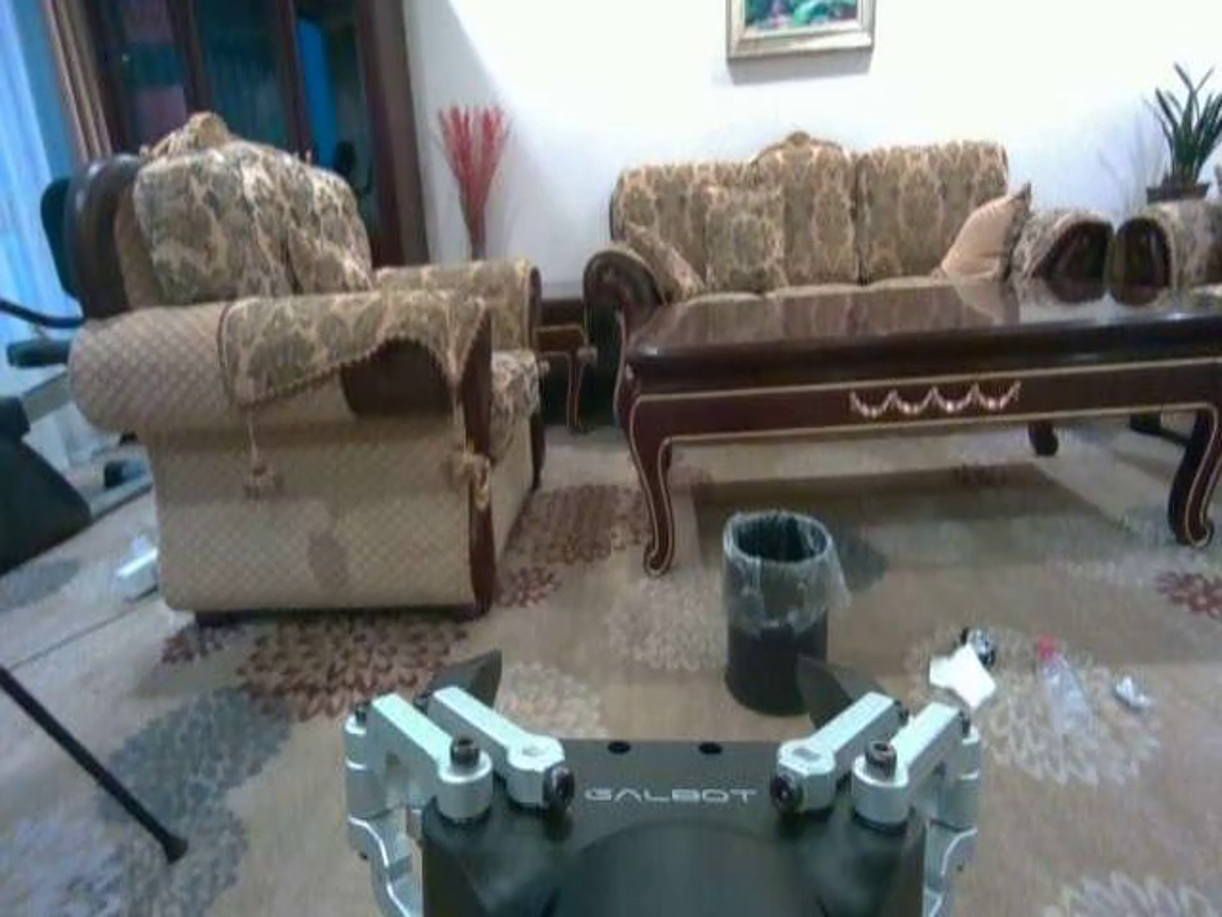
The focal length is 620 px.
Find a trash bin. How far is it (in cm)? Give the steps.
Location: (783, 581)
Opposite edges: (726, 612), (827, 612)
Apparent size = 827 − 726 = 101 px
Real size ≈ 19.9 cm
Depth = focal length × real size / apparent size = 620 × 19.9 / 101 = 122.2 cm
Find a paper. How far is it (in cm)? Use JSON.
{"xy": [957, 673], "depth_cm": 129.7}
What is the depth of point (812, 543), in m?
1.344
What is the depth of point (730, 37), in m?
3.317
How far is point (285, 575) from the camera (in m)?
1.621
